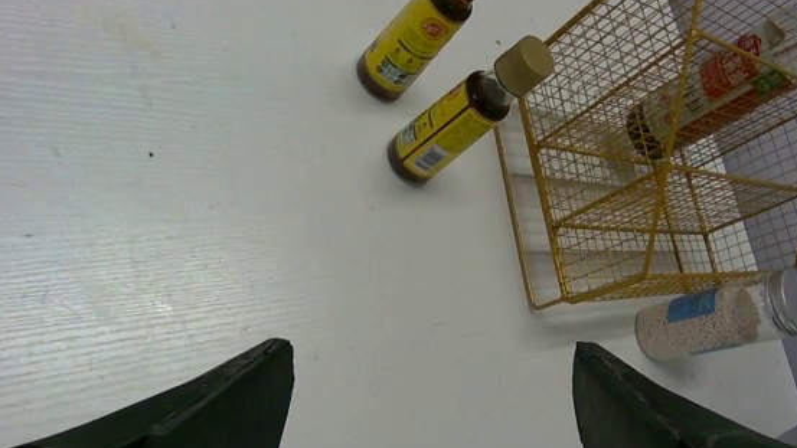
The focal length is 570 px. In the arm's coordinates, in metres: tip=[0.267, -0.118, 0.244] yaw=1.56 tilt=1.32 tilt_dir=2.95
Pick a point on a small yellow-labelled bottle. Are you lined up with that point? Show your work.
Small yellow-labelled bottle: at (472, 108)
Spot straight below the gripper: (209, 435)
Offset right in the picture ≈ 0.107 m
Offset up in the picture ≈ 0.209 m
Picture right, in the arm's axes = (cos(yaw), sin(yaw)) = (cos(1.56), sin(1.56)) = (0.011, 1.000)
Picture up, in the arm's axes = (-sin(yaw), cos(yaw)) = (-1.000, 0.011)
Move = offset right × picture right + offset up × picture up = 0.107 × (0.011, 1.000) + 0.209 × (-1.000, 0.011) = (-0.208, 0.109) m
New position = tip + move = (0.267, -0.118) + (-0.208, 0.109) = (0.059, -0.009) m
Length of the move = √((-0.208)² + 0.109²) = 0.235 m
Lined up (within 0.02 m)? 0.235 ≥ 0.02, so no
